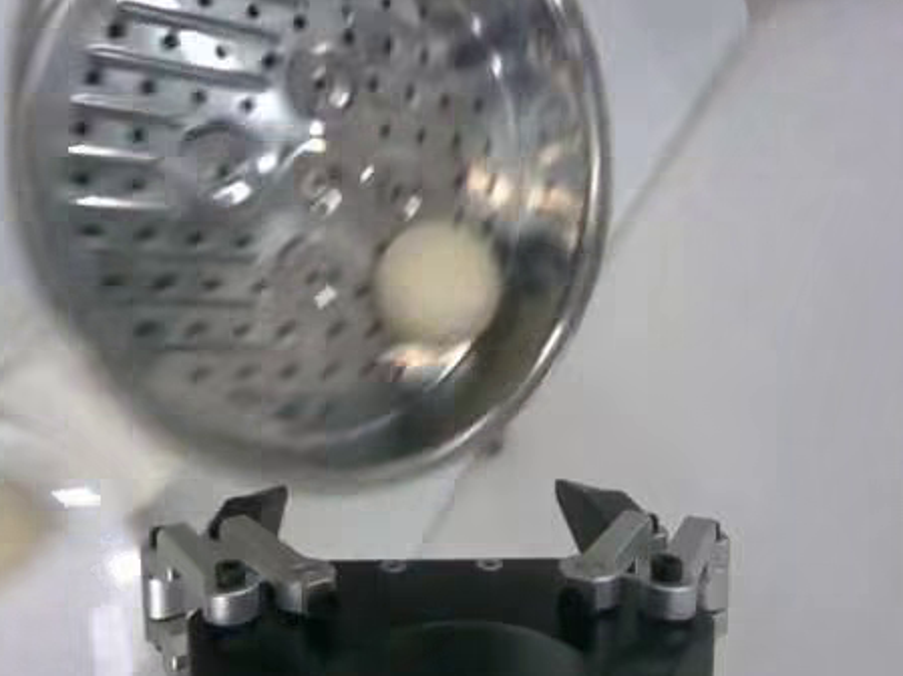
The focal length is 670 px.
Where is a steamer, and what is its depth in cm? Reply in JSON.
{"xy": [210, 206], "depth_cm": 32.1}
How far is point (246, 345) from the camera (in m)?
0.338
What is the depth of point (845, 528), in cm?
39.9
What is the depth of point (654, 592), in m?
0.151
